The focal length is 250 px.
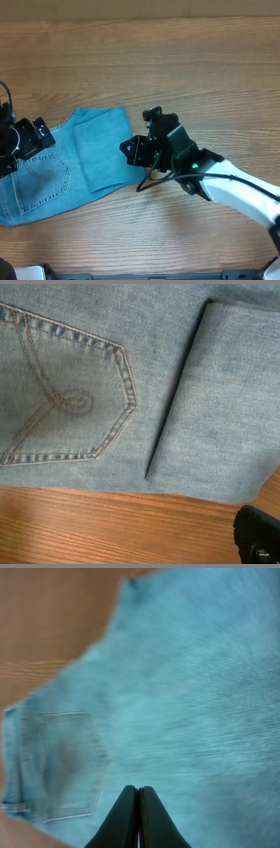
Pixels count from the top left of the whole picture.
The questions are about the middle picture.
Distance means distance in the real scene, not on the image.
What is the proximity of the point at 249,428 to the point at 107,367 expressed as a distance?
15.0 centimetres

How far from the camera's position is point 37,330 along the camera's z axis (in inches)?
7.24

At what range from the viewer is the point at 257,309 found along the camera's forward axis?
0.208m

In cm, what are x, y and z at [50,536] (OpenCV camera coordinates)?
(-10.7, 13.5, 29.3)

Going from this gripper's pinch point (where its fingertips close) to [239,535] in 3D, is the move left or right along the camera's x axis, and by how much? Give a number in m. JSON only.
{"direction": "right", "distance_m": 0.046}

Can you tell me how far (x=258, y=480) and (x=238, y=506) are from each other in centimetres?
8.2

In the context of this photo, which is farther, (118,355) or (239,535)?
(118,355)

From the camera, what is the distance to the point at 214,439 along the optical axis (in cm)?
25.4

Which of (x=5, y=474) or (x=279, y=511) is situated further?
(x=279, y=511)

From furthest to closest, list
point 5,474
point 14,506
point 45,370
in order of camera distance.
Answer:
point 14,506 → point 5,474 → point 45,370

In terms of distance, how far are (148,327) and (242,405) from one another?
0.112 metres

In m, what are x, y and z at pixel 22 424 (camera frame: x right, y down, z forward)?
(-0.102, 0.000, 0.211)

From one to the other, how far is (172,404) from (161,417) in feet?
0.058

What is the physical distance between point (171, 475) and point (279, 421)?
11.7cm

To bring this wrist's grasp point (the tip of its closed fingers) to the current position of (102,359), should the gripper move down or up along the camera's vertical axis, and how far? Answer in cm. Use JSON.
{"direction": "up", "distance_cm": 8.8}

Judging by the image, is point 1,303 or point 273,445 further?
point 273,445

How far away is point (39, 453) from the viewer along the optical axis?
0.740 feet

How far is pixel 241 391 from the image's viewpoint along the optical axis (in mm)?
236

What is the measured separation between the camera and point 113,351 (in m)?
0.210

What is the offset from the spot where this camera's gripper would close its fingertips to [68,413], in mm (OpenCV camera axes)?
(-54, -43, 124)

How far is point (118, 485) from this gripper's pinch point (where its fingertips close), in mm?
180

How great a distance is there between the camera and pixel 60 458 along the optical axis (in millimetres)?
234

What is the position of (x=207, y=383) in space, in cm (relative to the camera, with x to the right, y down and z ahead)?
(5.9, -3.5, 22.9)

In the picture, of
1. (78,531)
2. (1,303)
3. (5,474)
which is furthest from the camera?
(78,531)

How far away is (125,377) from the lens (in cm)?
22.2

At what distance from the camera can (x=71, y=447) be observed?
0.763 ft
